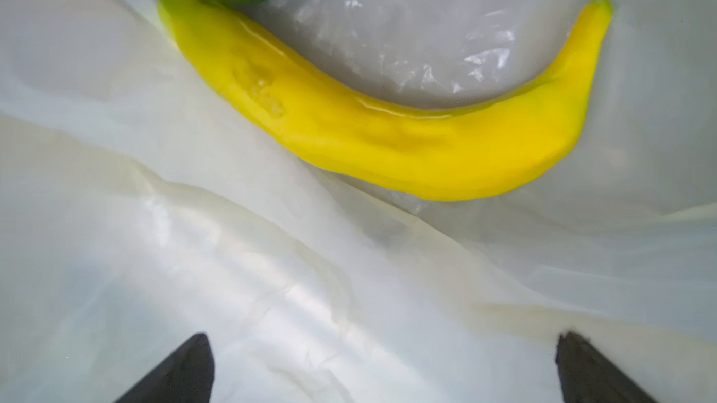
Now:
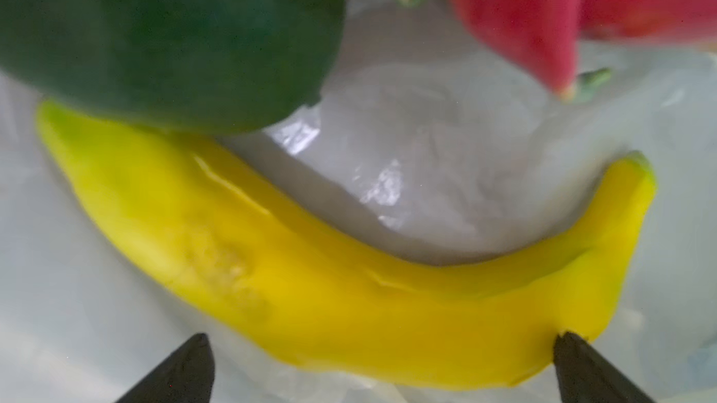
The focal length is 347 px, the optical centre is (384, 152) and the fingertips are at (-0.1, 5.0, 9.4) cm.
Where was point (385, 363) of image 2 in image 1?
[372, 164]
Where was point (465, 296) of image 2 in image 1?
[434, 117]
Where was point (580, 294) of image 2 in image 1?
[541, 115]
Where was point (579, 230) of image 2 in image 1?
[552, 66]
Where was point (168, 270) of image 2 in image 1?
[224, 84]
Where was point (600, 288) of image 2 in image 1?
[563, 111]
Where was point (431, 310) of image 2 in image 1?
[405, 125]
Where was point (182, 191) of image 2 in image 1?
[230, 37]
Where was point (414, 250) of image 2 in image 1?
[416, 103]
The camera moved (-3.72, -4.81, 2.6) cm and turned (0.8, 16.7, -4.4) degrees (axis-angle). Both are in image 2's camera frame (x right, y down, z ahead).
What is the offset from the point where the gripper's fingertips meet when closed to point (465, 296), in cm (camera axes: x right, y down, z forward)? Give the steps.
Match in image 1: (434, 117)
Lens distortion: small
Corrected for the turn = (434, 117) rotated by (-0.8, -16.7, 4.4) degrees = (335, 122)
Disparity in y = 122 - 296 = -174 px
Pixels from centre = 122 - 152 = -30 px
Depth = (focal length * move down - pixels from centre * move ahead) / disparity = (347 * (-4.81) - (-30) * 2.6) / (-174) = (-1669.07 - (-78)) / (-174) = -1591.07 / (-174) = 9.1 cm
Right of the camera: about 2.1 cm
Down from the camera: about 3.5 cm
From the fingertips = (right, down, depth) - fingertips = (2.1, 3.5, 9.1) - (-0.1, 5.0, 9.4) = (2.2, -1.5, -0.3) cm
Would the fingertips close on that exact spot? maybe
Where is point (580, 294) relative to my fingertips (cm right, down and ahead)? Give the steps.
Match in image 1: (541, 115)
Lens distortion: small
Corrected for the turn = (541, 115) rotated by (-0.8, -16.7, 4.4) degrees = (432, 130)
Disparity in y = 130 - 294 = -164 px
Pixels from centre = 130 - 152 = -22 px
Depth = (focal length * move down - pixels from centre * move ahead) / disparity = (347 * (-4.81) - (-22) * 2.6) / (-164) = (-1669.07 - (-57.2)) / (-164) = -1611.87 / (-164) = 9.8 cm
Right of the camera: about 5.5 cm
Down from the camera: about 3.8 cm
From the fingertips = (right, down, depth) - fingertips = (5.5, 3.8, 9.8) - (-0.1, 5.0, 9.4) = (5.6, -1.2, 0.4) cm
Would the fingertips close on that exact spot? no
